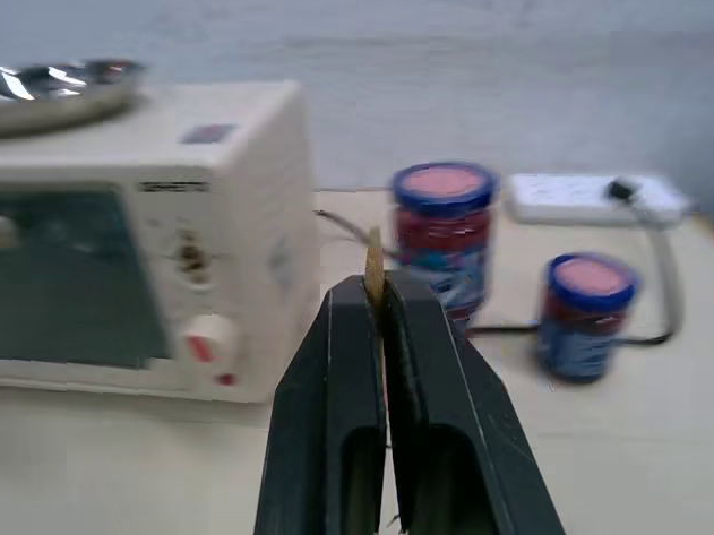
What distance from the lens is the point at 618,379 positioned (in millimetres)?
335

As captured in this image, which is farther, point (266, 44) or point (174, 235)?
point (266, 44)

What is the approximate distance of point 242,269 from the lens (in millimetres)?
244

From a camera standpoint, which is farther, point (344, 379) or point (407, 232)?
point (407, 232)

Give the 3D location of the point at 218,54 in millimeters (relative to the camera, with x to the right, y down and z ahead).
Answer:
(-177, -273, 565)

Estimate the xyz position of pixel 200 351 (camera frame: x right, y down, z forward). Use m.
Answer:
(-0.094, 0.050, 0.268)

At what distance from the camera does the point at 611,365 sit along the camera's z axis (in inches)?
13.53

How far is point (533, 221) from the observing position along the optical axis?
1.685 ft

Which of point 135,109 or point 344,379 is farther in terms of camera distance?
point 135,109

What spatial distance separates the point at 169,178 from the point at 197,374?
0.13 meters

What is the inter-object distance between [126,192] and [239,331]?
0.321 feet

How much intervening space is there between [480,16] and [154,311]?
0.48 meters

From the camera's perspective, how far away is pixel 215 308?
0.26 m

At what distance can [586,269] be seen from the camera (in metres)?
0.31

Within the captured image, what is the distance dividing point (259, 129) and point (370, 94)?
1.155 ft

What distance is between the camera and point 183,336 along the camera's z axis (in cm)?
26.5

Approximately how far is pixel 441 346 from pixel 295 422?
2.4 centimetres

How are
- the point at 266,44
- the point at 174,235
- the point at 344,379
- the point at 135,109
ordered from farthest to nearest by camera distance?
the point at 266,44 → the point at 135,109 → the point at 174,235 → the point at 344,379

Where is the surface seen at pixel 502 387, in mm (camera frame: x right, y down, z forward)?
(21, 18, 66)

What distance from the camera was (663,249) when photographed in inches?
18.00

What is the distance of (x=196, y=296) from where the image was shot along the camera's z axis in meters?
0.25

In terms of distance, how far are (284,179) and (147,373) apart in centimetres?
16.2

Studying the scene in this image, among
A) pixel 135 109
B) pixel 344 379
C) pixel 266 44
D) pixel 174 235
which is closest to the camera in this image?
pixel 344 379
